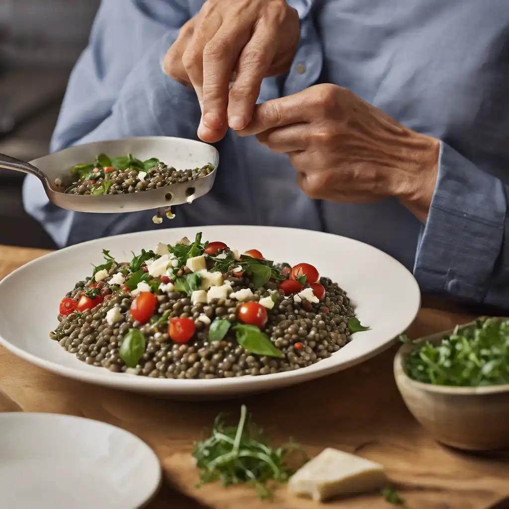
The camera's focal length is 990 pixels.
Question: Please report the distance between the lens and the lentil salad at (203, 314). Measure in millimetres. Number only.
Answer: 671

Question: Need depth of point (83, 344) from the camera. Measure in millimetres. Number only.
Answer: 689

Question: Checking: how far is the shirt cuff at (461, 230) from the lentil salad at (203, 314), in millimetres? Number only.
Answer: 269

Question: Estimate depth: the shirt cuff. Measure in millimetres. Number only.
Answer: 830

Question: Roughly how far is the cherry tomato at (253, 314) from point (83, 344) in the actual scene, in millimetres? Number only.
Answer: 122

